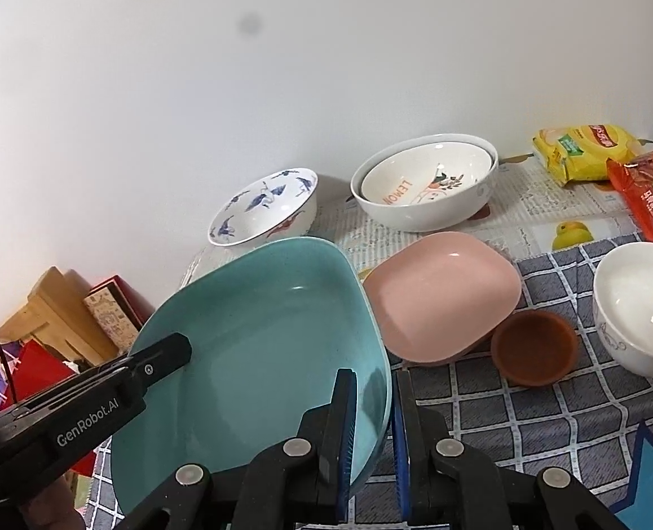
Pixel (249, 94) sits 488 mm from the camera.
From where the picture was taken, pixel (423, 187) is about 486 mm away.
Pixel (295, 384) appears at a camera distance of 146 mm.
